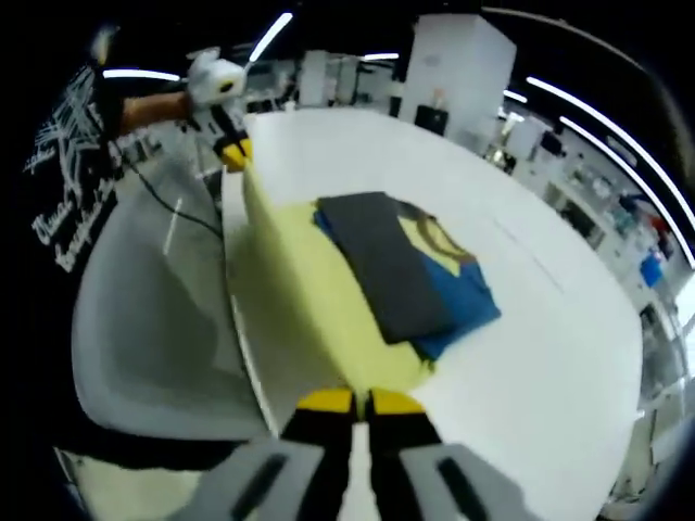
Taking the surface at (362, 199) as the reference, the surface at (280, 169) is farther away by 9.9 centimetres.
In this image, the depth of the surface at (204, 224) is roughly 32.1 centimetres.
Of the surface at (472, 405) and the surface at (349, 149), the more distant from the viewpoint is the surface at (349, 149).
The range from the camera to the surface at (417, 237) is 36.1 centimetres.
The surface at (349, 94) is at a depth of 404.2 centimetres.
